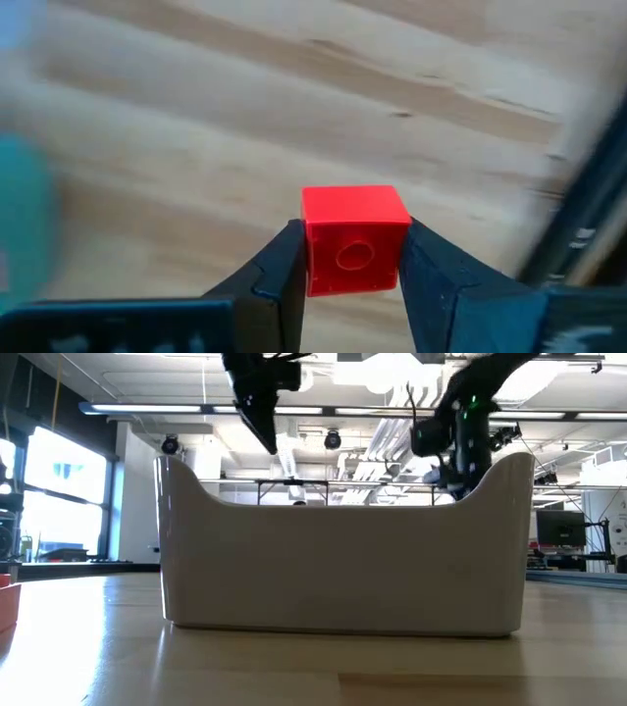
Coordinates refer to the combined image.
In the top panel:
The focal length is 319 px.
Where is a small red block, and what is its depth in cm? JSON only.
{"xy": [355, 241], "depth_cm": 9.4}
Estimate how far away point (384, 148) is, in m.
0.202
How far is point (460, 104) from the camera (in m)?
0.194
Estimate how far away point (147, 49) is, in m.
0.178
